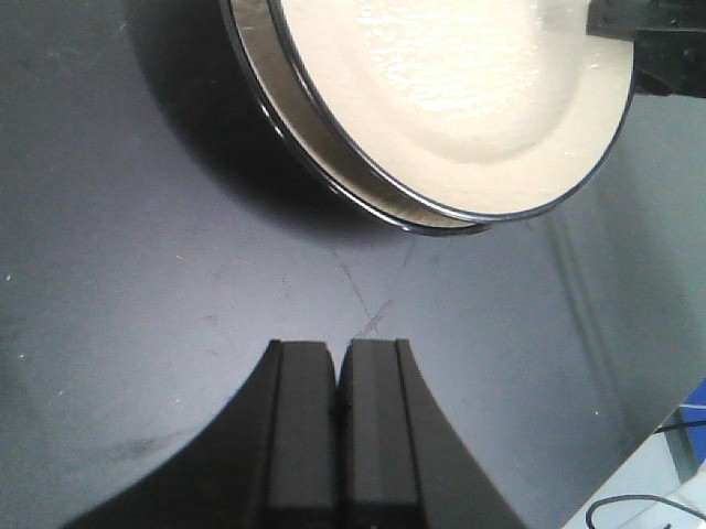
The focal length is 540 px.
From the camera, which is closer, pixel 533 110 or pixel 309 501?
pixel 309 501

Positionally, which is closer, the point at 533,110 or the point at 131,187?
the point at 131,187

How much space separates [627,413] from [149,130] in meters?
0.385

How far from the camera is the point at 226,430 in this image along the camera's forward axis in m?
0.078

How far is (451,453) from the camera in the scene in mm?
79

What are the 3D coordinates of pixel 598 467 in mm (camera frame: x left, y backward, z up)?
(-179, -381, -158)

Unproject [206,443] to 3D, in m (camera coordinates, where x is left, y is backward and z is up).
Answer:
(0.018, -0.075, -0.028)

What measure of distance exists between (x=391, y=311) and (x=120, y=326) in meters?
0.146

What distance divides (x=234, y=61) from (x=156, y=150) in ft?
0.224

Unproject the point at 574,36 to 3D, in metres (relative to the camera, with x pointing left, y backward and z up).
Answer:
(-0.128, -0.302, 0.112)

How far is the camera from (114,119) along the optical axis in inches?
9.79

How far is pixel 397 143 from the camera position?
0.809ft

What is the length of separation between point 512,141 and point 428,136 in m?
0.053

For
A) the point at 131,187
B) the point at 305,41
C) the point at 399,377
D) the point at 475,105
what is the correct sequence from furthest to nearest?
the point at 475,105 → the point at 131,187 → the point at 305,41 → the point at 399,377

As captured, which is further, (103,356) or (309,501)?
(103,356)

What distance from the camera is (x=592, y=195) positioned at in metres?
0.427

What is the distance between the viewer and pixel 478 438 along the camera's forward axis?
0.329 metres

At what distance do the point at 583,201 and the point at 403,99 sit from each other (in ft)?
0.760

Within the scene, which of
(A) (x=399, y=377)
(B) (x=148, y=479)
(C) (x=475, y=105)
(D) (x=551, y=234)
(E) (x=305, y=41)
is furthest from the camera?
(D) (x=551, y=234)

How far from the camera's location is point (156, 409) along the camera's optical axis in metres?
0.234

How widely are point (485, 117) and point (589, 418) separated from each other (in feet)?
0.778

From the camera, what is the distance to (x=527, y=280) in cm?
38.0

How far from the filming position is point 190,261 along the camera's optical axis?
0.254m
